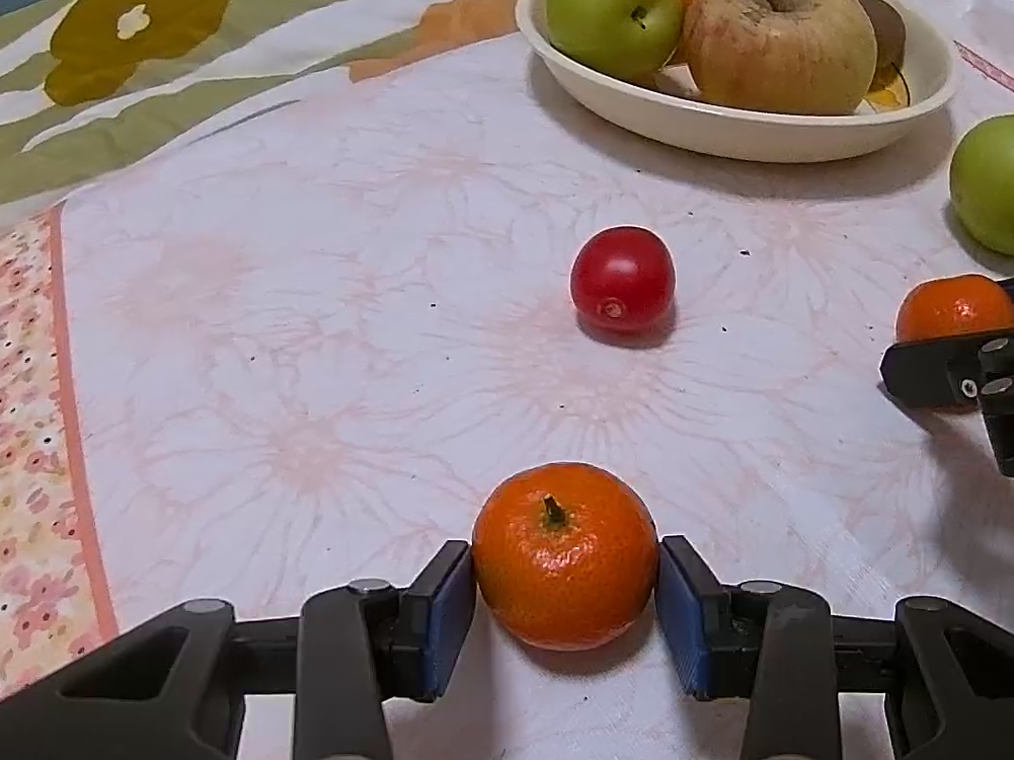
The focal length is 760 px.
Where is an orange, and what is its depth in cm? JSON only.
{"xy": [565, 544], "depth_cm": 13.7}
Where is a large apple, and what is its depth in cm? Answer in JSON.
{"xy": [779, 36], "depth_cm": 23.1}
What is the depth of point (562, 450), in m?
0.20
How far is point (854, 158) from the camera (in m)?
0.28
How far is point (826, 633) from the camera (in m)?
0.09
